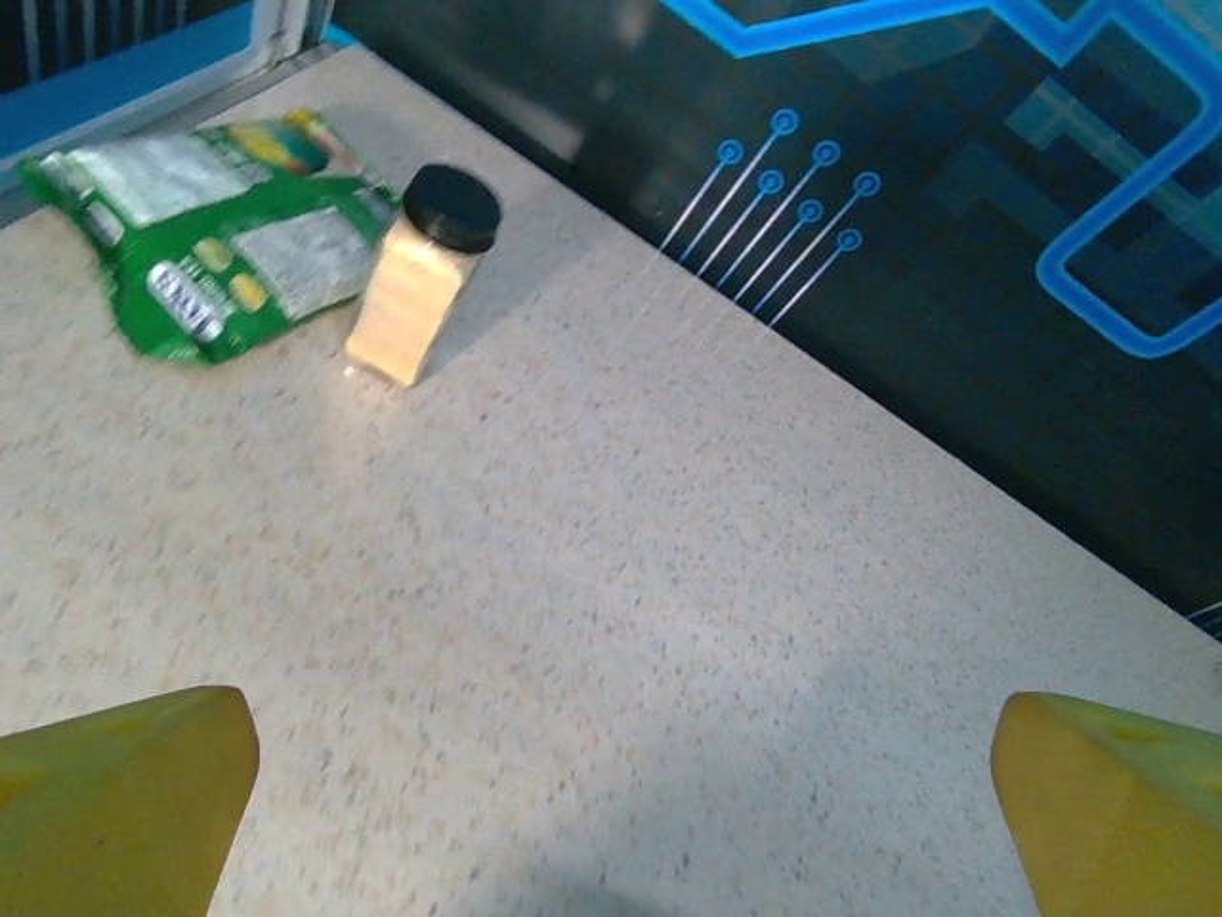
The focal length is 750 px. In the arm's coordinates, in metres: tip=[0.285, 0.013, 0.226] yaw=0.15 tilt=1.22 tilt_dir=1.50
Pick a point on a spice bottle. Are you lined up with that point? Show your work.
Spice bottle: at (424, 277)
Spot straight below the gripper: below the image
Error right in the image ~ -0.021 m
Error up in the image ~ 0.236 m
Image right, in the arm's axes = (cos(yaw), sin(yaw)) = (cos(0.15), sin(0.15)) = (0.989, 0.149)
Image up, in the arm's axes = (-sin(yaw), cos(yaw)) = (-0.149, 0.989)
Move = error right * image right + error up * image up = -0.021 * (0.989, 0.149) + 0.236 * (-0.149, 0.989) = (-0.056, 0.230) m
Target = tip + move = (0.285, 0.013) + (-0.056, 0.230) = (0.229, 0.243) m
Length of the move = sqrt((-0.056)**2 + 0.230**2) = 0.237 m
Lined up (within 0.02 m)? 0.237 >= 0.02, so no
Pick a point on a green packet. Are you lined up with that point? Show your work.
Green packet: at (210, 230)
Spot straight below the gripper: below the image
Error right in the image ~ -0.115 m
Error up in the image ~ 0.269 m
Image right, in the arm's axes = (cos(yaw), sin(yaw)) = (cos(0.15), sin(0.15)) = (0.989, 0.149)
Image up, in the arm's axes = (-sin(yaw), cos(yaw)) = (-0.149, 0.989)
Move = error right * image right + error up * image up = -0.115 * (0.989, 0.149) + 0.269 * (-0.149, 0.989) = (-0.154, 0.249) m
Target = tip + move = (0.285, 0.013) + (-0.154, 0.249) = (0.131, 0.262) m
Length of the move = sqrt((-0.154)**2 + 0.249**2) = 0.293 m
Lined up (within 0.02 m)? 0.293 >= 0.02, so no
